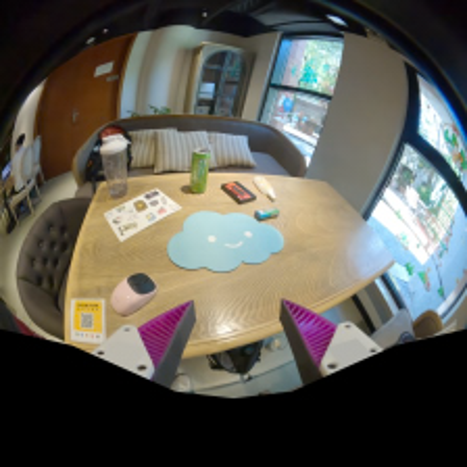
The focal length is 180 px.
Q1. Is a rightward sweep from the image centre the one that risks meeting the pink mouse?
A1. No

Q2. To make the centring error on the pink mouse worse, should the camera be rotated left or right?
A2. Right

